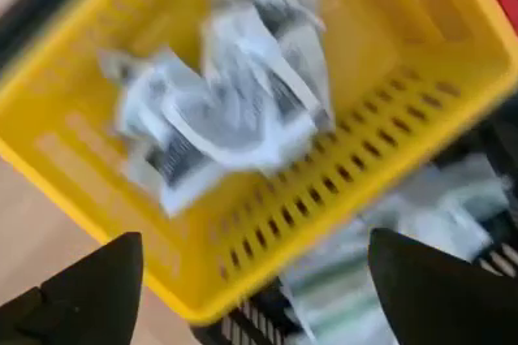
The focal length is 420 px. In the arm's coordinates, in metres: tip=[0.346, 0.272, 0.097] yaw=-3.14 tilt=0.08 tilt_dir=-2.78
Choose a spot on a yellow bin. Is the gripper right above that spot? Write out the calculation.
Yellow bin: pixel (362, 30)
Spot straight below the gripper: (230, 174)
Gap right in the image ≈ 0.060 m
Gap up in the image ≈ 0.053 m
Image right, in the arm's axes = (cos(yaw), sin(yaw)) = (cos(-3.14), sin(-3.14)) = (-1.000, -0.002)
Image up, in the arm's axes = (-sin(yaw), cos(yaw)) = (0.002, -1.000)
Move = gap right × image right + gap up × image up = 0.060 × (-1.000, -0.002) + 0.053 × (0.002, -1.000) = (-0.060, -0.053) m
New position = tip + move = (0.346, 0.272) + (-0.060, -0.053) = (0.286, 0.219) m
Distance to move = √((-0.060)² + (-0.053)²) = 0.080 m
Lined up (within 0.02 m)? 0.080 ≥ 0.02, so no
